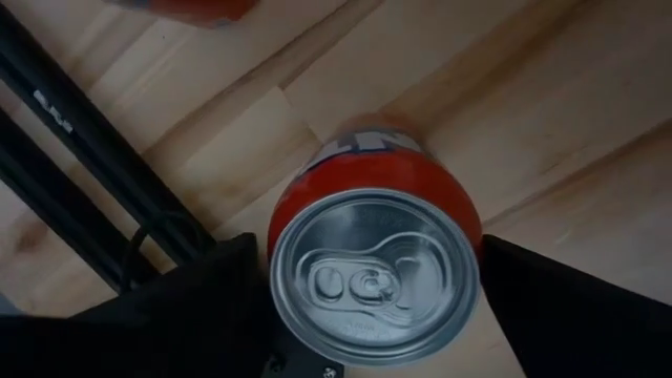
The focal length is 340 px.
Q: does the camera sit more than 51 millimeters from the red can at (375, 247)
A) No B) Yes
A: B
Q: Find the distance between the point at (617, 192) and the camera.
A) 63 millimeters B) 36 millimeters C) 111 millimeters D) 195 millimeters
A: D
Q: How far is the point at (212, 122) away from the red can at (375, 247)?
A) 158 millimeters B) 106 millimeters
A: A
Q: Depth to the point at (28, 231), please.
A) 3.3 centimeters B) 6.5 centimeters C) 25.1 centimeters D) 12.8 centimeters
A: C
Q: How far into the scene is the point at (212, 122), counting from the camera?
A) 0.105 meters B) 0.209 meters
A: B
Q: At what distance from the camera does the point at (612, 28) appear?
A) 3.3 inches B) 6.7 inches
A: B
